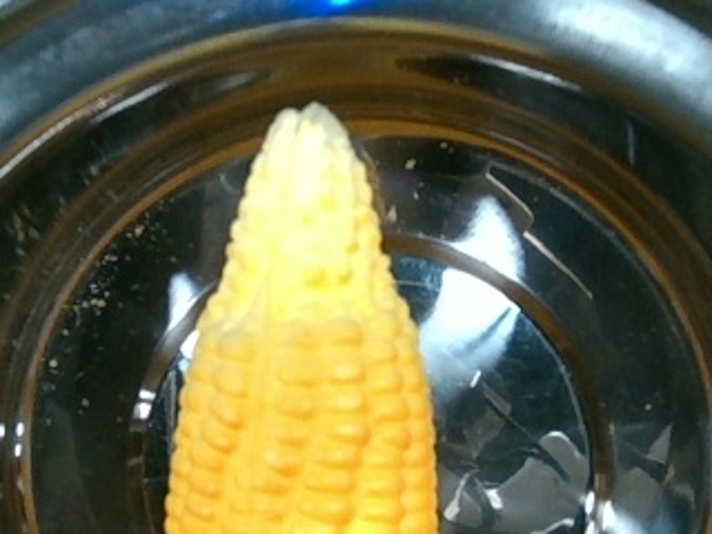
- Distance of the spot at pixel (321, 352) from the lens? Say it as you would aloud.
- Thirteen centimetres.
- the depth at the spot at pixel (601, 167)? Say it as you would aloud.
- Twenty-two centimetres.
- From the camera, how far is the spot at pixel (7, 448)? Say it as you would aloud.
- Twenty centimetres.
